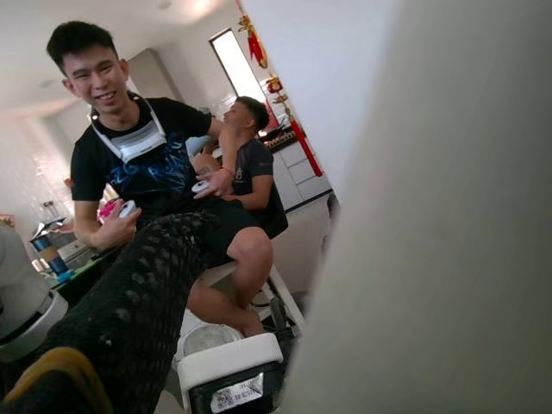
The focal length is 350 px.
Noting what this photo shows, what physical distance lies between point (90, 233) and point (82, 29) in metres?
0.648

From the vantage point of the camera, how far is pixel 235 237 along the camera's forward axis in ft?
3.748

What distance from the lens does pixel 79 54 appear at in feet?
3.342

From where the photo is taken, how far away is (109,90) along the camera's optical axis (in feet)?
3.574

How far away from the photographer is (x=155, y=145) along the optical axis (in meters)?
1.316

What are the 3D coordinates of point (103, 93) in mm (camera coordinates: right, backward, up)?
(-538, -1085, 334)

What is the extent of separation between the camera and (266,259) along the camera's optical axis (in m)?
1.126

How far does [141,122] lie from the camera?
4.241 feet

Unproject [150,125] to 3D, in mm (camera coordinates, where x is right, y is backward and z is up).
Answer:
(-470, -1301, 281)

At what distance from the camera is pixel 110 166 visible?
1314mm

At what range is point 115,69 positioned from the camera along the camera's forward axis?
1.087m

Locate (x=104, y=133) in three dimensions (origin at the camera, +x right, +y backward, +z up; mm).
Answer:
(-625, -1267, 245)

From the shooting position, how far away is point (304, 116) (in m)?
1.263

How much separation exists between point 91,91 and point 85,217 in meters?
0.448
